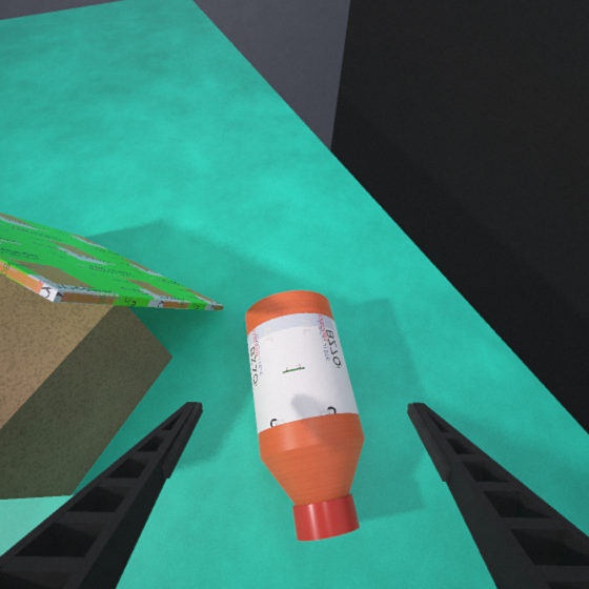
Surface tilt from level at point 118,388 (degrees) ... 90 degrees
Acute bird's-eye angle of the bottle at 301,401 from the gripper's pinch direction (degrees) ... 80 degrees
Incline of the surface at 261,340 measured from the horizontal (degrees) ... 45 degrees
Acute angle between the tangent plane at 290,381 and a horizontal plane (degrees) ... 15 degrees
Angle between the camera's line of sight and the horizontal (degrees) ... 60 degrees
